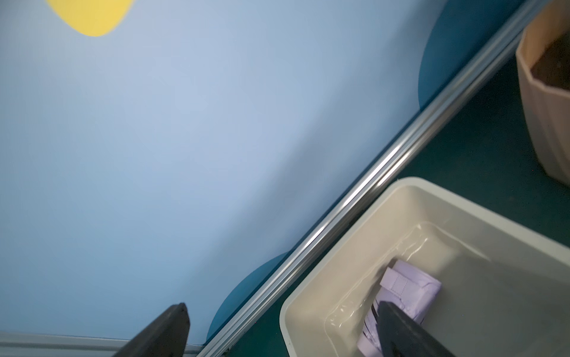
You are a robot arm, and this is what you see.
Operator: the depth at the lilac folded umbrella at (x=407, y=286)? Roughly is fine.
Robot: approx. 29 centimeters
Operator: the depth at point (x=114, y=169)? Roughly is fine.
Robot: approx. 24 centimeters
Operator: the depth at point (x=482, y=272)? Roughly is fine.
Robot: approx. 27 centimeters
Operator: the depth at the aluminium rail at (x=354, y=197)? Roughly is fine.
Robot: approx. 39 centimeters
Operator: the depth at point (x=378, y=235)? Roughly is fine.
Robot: approx. 28 centimeters
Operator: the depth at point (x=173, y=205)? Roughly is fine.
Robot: approx. 29 centimeters
